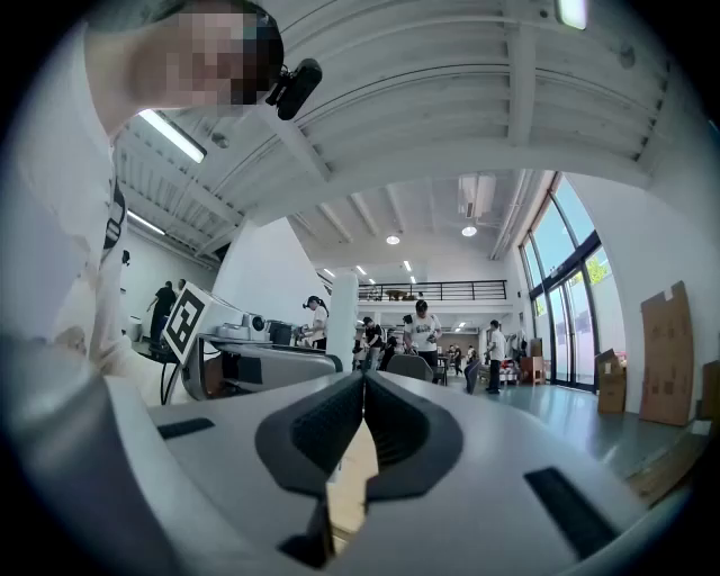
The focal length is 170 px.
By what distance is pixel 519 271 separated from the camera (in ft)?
15.768

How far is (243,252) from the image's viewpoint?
8.203 ft

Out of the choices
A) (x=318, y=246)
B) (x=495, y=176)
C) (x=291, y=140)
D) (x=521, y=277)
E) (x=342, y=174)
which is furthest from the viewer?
(x=318, y=246)

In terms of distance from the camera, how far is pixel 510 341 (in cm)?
444.3

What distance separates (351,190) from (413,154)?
755 millimetres

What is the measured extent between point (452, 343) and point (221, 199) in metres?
8.686

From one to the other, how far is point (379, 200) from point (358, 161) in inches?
197.23

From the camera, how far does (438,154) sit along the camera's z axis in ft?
4.274

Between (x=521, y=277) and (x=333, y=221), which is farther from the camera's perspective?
(x=333, y=221)

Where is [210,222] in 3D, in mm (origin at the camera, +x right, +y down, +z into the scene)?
(-3266, -1407, 2811)

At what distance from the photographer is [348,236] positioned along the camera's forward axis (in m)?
7.955

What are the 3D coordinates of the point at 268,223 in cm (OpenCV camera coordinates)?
(-151.0, -102.8, 242.9)

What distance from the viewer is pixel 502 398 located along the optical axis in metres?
2.577

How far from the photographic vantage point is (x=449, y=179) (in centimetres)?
459.7

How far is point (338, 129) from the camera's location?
1.329 meters

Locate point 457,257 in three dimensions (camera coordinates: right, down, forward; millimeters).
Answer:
(4113, -1321, 6781)

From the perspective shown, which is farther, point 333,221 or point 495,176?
point 333,221

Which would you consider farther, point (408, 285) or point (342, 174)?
point (408, 285)

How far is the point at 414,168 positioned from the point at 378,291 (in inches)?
260.11

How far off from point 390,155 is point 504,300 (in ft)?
22.583

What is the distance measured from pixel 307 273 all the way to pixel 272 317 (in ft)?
5.452

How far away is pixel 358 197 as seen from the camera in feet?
19.842

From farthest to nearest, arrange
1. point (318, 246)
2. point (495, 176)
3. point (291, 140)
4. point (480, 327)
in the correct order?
point (318, 246)
point (480, 327)
point (495, 176)
point (291, 140)
